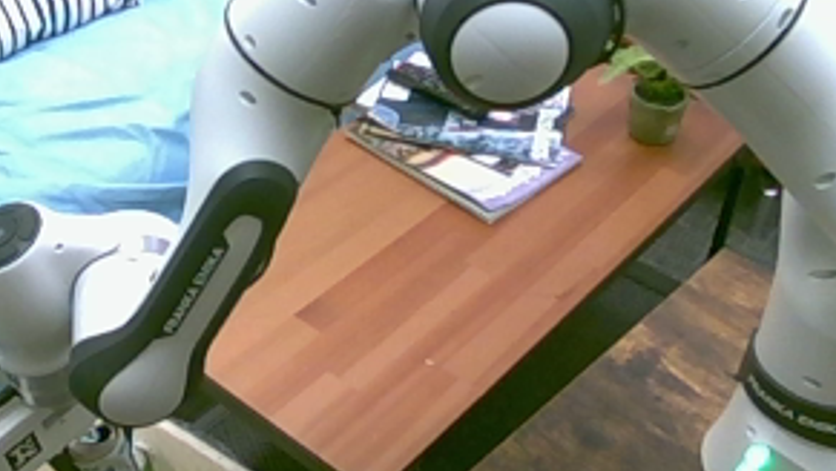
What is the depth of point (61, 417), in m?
1.006
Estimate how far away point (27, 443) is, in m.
0.989
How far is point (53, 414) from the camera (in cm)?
99.9
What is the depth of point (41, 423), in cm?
99.4
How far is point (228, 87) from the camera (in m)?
0.780
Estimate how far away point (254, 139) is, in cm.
77.6
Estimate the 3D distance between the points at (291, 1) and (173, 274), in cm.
21.0
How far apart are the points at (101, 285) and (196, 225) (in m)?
0.125
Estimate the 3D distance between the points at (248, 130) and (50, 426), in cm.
38.7
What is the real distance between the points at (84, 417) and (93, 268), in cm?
20.5
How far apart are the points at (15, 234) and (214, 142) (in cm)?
19.4
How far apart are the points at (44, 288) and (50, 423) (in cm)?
18.1
